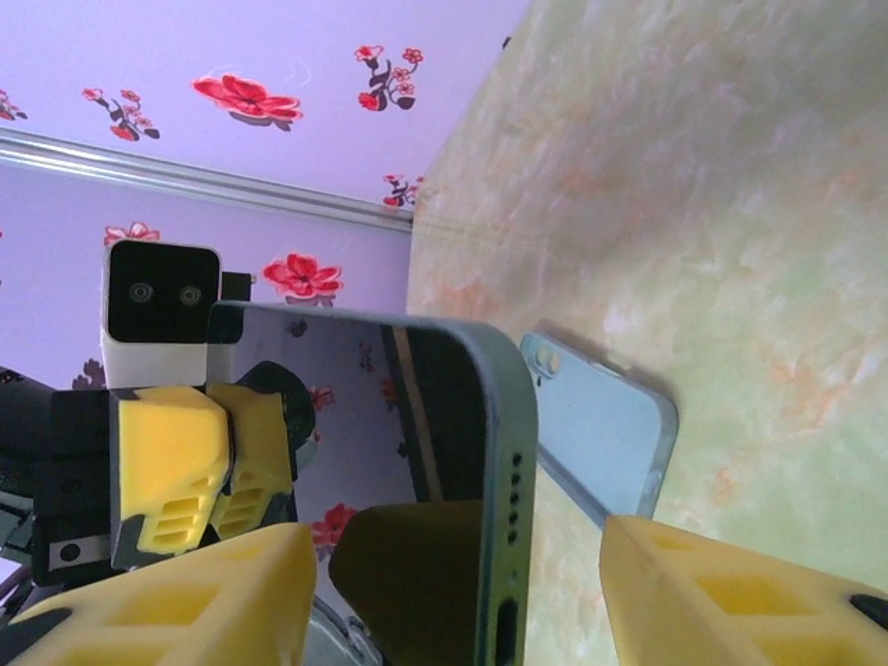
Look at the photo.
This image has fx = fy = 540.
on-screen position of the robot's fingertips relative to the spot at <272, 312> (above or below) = below
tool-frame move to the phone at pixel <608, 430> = right 8.1 cm, then down 9.1 cm, then forward 16.4 cm
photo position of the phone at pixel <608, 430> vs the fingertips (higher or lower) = higher
